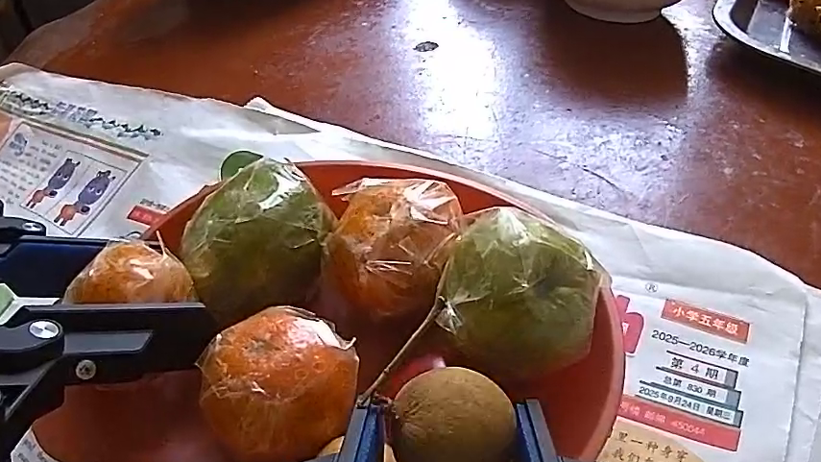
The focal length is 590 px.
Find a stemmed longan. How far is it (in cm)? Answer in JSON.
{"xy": [454, 432], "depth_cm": 10.7}
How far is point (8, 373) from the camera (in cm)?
9.4
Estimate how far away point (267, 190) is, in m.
0.167
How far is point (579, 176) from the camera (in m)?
0.228
